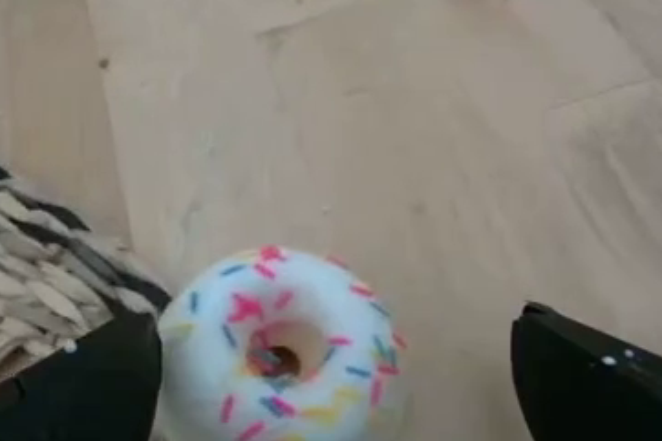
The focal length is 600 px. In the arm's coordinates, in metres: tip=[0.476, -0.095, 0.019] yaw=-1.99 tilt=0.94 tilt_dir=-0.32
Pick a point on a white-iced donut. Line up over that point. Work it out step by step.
White-iced donut: at (282, 403)
Going straight down, the gripper lands at: (339, 329)
Gap right in the image ≈ -0.010 m
Gap up in the image ≈ -0.014 m
Image right, in the arm's axes = (cos(yaw), sin(yaw)) = (cos(-1.99), sin(-1.99)) = (-0.407, -0.913)
Image up, in the arm's axes = (-sin(yaw), cos(yaw)) = (0.913, -0.407)
Move = gap right × image right + gap up × image up = -0.010 × (-0.407, -0.913) + (-0.014) × (0.913, -0.407) = (-0.009, 0.015) m
Target = tip + move = (0.476, -0.095) + (-0.009, 0.015) = (0.467, -0.080) m
Length of the move = √((-0.009)² + 0.015²) = 0.017 m
Lined up already (within 0.02 m)? 0.017 < 0.02, so yes
